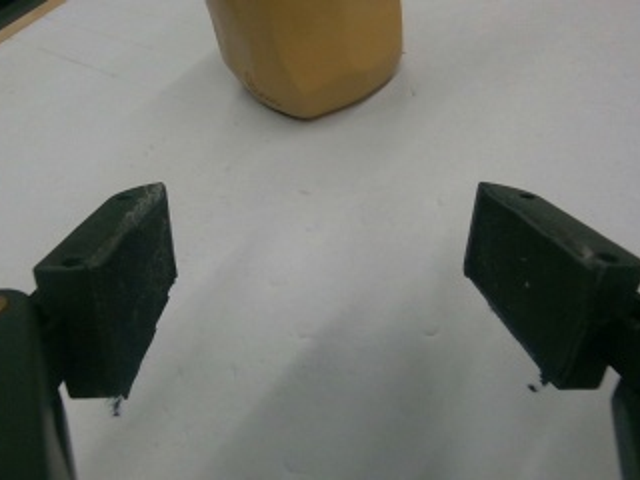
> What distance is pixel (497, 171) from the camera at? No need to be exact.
15 centimetres.
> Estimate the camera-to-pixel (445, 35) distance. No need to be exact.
21 centimetres.
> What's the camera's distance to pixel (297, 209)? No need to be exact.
16 centimetres.
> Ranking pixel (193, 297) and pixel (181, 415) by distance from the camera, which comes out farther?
Pixel (193, 297).
